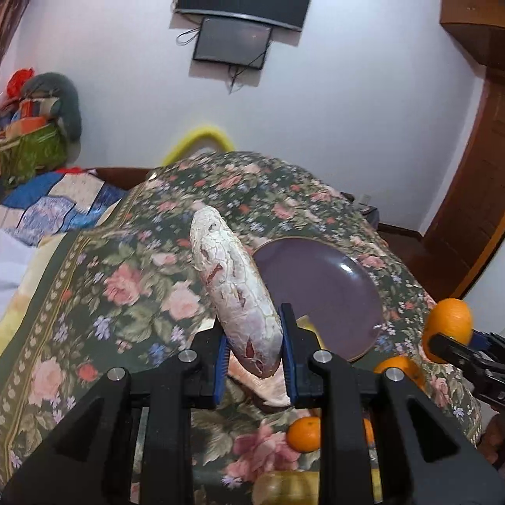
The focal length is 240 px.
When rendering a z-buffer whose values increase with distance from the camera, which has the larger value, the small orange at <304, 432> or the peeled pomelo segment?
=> The small orange.
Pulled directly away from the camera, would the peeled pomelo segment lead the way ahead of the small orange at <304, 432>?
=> No.
